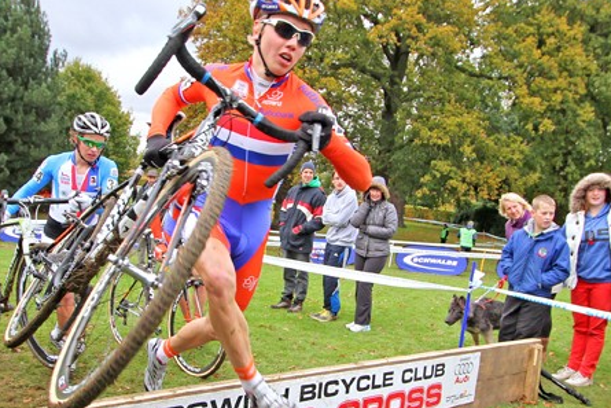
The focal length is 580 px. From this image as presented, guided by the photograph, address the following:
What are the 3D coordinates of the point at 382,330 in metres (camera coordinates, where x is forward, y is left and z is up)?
(8.98, -1.20, -1.97)

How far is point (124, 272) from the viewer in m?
3.20

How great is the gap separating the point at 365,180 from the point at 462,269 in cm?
1430

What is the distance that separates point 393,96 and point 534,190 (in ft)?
25.3

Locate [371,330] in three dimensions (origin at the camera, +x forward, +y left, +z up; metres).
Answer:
(8.90, -1.02, -1.95)

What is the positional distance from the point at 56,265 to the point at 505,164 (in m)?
23.1

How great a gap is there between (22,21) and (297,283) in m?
30.2

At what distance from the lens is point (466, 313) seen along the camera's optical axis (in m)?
7.54

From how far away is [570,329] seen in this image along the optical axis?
35.3 feet

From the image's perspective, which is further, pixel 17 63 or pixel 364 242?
pixel 17 63

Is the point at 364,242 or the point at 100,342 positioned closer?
the point at 100,342

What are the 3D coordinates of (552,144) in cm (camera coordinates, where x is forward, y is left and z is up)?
(2510, -1063, 252)

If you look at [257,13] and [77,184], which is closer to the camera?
[257,13]

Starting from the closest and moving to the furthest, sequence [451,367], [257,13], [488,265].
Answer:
[257,13]
[451,367]
[488,265]

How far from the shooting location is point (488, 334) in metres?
7.65

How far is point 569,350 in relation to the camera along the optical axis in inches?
352

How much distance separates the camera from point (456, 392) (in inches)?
198

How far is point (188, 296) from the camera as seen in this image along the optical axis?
227 inches

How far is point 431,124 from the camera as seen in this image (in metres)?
24.2

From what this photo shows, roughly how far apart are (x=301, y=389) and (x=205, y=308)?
2285mm

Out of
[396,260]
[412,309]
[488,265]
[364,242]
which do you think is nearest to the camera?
[364,242]

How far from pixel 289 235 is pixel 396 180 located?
687 inches

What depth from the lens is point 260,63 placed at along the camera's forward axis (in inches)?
143
